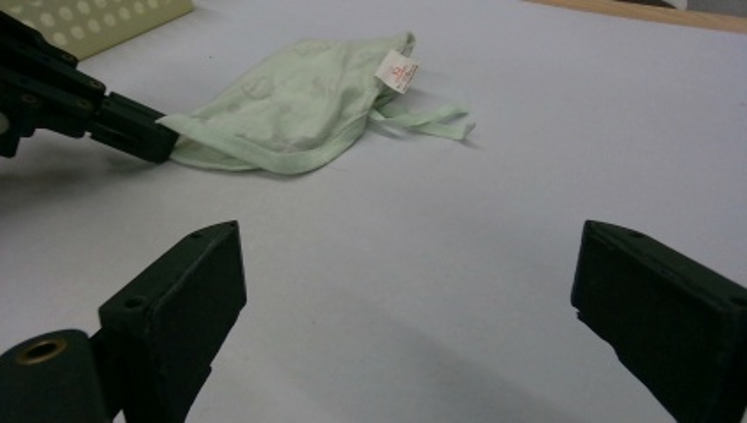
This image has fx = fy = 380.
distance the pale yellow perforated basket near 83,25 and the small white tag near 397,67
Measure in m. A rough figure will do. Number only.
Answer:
0.29
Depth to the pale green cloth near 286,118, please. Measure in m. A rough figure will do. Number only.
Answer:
0.24
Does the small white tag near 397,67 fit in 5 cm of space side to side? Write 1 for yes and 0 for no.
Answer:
1
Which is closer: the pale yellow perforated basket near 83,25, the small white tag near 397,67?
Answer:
small white tag
